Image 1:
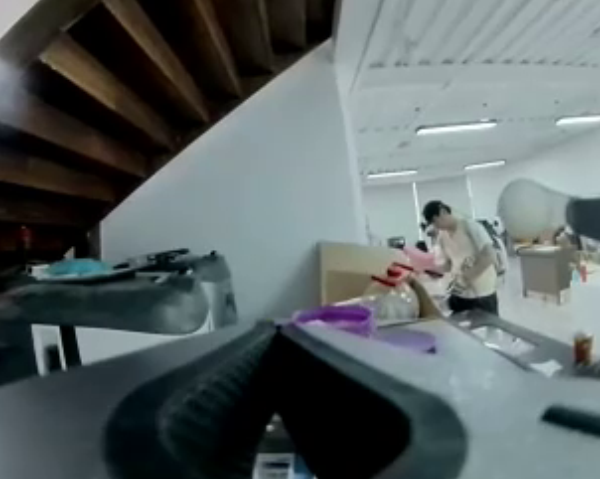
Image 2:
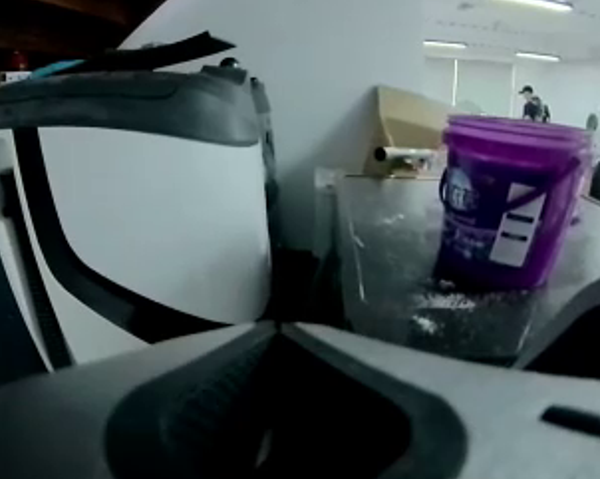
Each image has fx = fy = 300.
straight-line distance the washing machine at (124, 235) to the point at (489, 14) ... 16.4 ft
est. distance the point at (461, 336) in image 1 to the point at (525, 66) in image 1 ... 11.0 ft
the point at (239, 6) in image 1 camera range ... 3.5 ft
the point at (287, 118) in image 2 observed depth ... 4.8 ft
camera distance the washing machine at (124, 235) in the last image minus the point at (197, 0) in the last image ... -2.7 ft
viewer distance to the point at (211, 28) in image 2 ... 4.0 ft
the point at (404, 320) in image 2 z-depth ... 0.8 ft
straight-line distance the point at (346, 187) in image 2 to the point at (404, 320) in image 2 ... 1.3 ft
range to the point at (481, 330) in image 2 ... 0.8 ft
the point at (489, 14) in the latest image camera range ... 10.1 ft
